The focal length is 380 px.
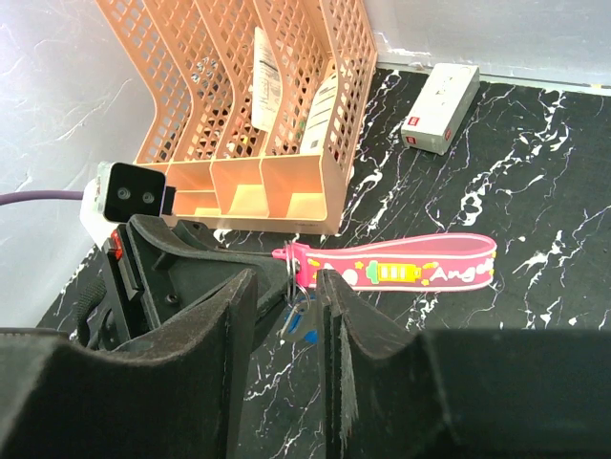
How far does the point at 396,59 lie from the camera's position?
568 millimetres

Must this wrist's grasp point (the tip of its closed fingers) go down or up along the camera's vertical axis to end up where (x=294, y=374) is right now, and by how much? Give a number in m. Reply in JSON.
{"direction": "down", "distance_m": 0.144}

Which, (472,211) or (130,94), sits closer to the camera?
(472,211)

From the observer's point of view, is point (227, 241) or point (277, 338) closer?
point (277, 338)

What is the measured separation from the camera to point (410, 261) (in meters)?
0.162

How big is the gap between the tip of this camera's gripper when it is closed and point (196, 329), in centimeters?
6.6

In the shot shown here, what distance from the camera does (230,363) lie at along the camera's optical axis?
8.8 centimetres

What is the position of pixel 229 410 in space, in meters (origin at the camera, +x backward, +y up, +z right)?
(-0.087, -0.041, -0.018)

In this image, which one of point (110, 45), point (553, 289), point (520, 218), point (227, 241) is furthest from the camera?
point (110, 45)

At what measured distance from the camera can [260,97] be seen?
0.541 metres

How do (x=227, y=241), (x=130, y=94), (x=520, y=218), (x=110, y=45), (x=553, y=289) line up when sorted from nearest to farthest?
(x=553, y=289) → (x=520, y=218) → (x=227, y=241) → (x=110, y=45) → (x=130, y=94)

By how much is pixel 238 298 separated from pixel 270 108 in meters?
0.483

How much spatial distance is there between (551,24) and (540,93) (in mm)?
73

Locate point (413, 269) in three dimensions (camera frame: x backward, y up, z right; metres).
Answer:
(-0.163, -0.016, 0.047)

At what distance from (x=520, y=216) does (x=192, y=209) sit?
0.439m

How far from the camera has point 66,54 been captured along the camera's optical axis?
57.6 centimetres

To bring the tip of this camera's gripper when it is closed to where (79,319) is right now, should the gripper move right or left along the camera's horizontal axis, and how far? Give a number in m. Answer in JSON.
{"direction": "left", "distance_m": 0.145}

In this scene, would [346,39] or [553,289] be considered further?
[346,39]

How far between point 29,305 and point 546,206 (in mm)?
807

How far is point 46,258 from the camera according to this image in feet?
2.150

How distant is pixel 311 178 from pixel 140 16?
0.373 m

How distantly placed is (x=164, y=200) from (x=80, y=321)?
101mm

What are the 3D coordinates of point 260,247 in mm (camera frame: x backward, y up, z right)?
(-523, -20, -64)

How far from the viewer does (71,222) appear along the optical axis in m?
0.666

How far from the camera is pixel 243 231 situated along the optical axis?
1.797ft

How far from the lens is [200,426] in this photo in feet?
0.220

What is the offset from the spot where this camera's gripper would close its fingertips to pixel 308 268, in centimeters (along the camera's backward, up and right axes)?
(-2.3, 0.1, 0.9)
